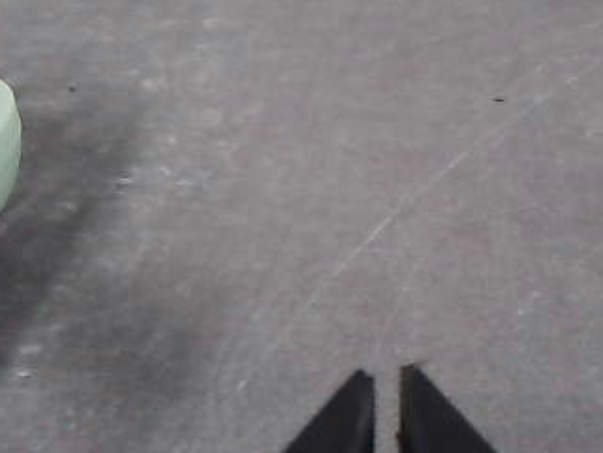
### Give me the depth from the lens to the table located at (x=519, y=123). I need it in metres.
0.417

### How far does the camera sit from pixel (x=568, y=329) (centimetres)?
29.8

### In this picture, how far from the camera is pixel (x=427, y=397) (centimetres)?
11.0

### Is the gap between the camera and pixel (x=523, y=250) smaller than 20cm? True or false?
false

